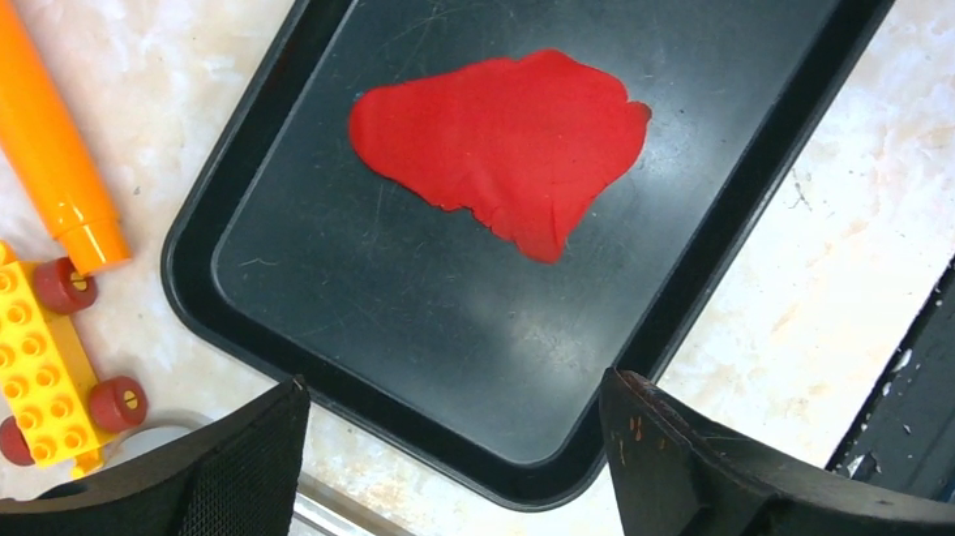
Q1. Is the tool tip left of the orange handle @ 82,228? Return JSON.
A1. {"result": false}

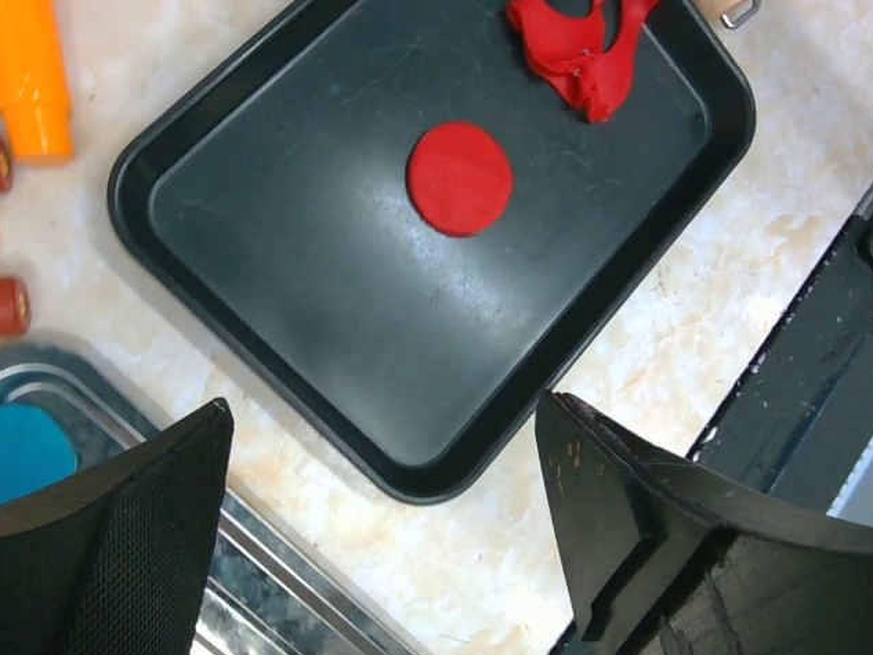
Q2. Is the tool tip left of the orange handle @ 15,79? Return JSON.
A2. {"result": false}

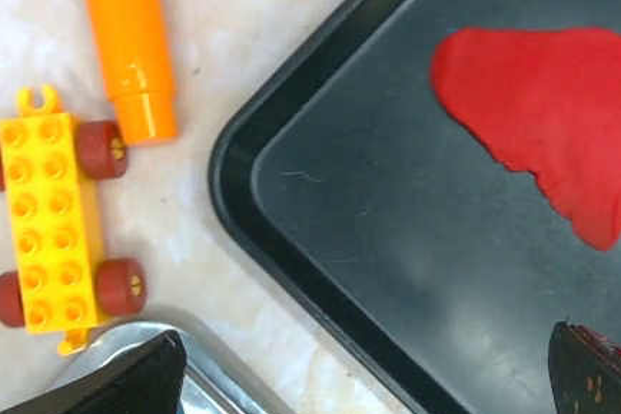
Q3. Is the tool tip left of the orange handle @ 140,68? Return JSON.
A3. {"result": false}

